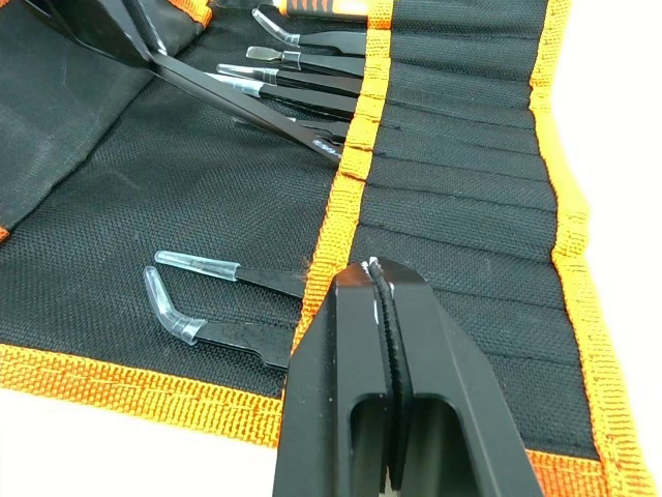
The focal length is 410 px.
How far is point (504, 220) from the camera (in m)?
0.12
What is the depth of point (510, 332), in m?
0.10
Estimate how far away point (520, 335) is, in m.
0.10
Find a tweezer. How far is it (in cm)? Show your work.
Location: (341, 85)
Endpoints: (216, 67), (360, 88)
Size in the image = √((360 − 216)² + (88 − 67)²) = 146 px
True size ≈ 5.5 cm
Depth = focal length × true size ÷ size in the image = 410 × 5.5 ÷ 146 = 15.4 cm
